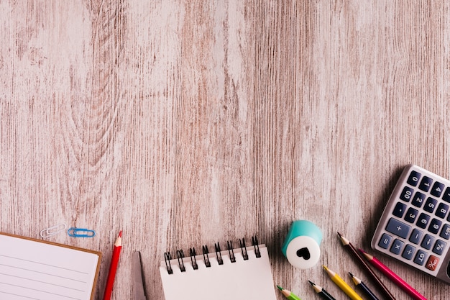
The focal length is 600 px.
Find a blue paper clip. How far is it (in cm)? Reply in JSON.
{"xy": [80, 232], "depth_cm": 60.8}
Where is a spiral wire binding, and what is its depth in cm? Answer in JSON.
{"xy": [207, 252], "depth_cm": 61.2}
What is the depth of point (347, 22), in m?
0.629
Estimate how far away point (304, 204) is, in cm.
62.6
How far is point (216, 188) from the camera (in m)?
0.619
